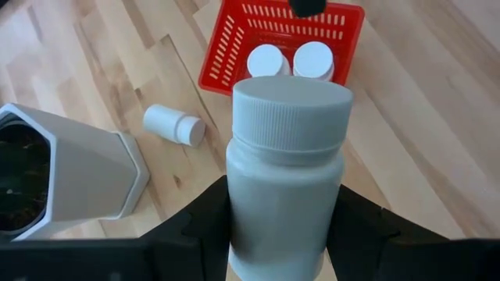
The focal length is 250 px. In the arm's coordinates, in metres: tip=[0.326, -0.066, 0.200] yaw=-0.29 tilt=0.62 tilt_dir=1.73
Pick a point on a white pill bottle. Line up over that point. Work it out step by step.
White pill bottle: at (288, 163)
Where the gripper would land: (275, 187)
Error right in the image ≈ 0.013 m
Error up in the image ≈ 0.005 m
Image right, in the arm's axes = (cos(yaw), sin(yaw)) = (cos(-0.29), sin(-0.29)) = (0.958, -0.286)
Image up, in the arm's axes = (-sin(yaw), cos(yaw)) = (0.286, 0.958)
Move = error right · image right + error up · image up = 0.013 · (0.958, -0.286) + 0.005 · (0.286, 0.958) = (0.014, 0.001) m
Target = tip + move = (0.326, -0.066) + (0.014, 0.001) = (0.340, -0.065) m
Length of the move = √(0.014² + 0.001²) = 0.014 m
Lined up before moving (within 0.02 m)? 0.014 < 0.02, so yes
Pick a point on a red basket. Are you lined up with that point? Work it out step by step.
Red basket: at (282, 39)
Where the gripper would land: (275, 187)
Error right in the image ≈ -0.026 m (as if seen from straight overhead; perspective puts the point's pixel right of the landing spot)
Error up in the image ≈ 0.187 m
Image right, in the arm's axes = (cos(yaw), sin(yaw)) = (cos(-0.29), sin(-0.29)) = (0.958, -0.286)
Image up, in the arm's axes = (-sin(yaw), cos(yaw)) = (0.286, 0.958)
Move = error right · image right + error up · image up = -0.026 · (0.958, -0.286) + 0.187 · (0.286, 0.958) = (0.029, 0.187) m
Target = tip + move = (0.326, -0.066) + (0.029, 0.187) = (0.355, 0.121) m
Length of the move = √(0.029² + 0.187²) = 0.189 m
Lined up (within 0.02 m)? 0.189 ≥ 0.02, so no
